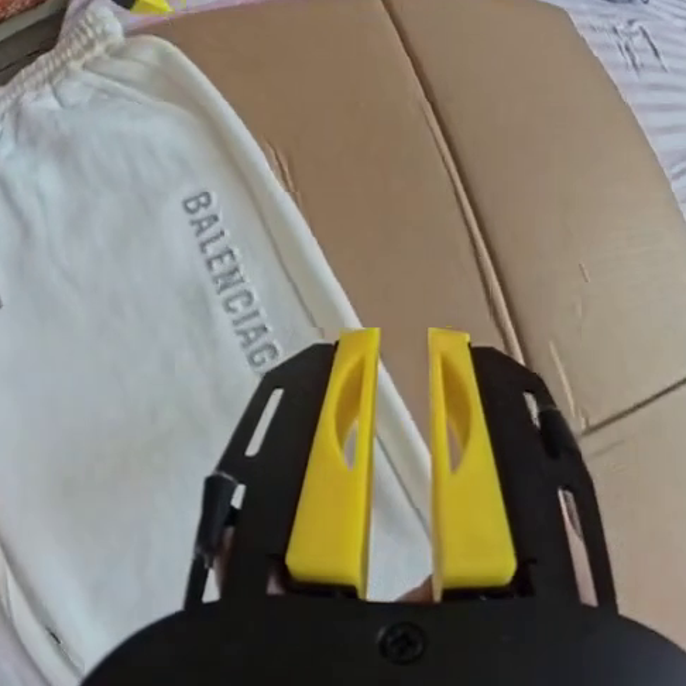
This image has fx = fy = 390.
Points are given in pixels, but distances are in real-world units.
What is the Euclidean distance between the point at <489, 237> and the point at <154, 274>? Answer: Roughly 31.1 cm
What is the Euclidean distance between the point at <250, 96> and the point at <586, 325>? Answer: Roughly 42.3 cm
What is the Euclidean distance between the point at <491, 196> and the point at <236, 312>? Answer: Roughly 27.1 cm
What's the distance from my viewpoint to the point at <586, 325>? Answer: Roughly 34.6 cm
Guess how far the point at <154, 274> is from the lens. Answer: Roughly 32.9 cm
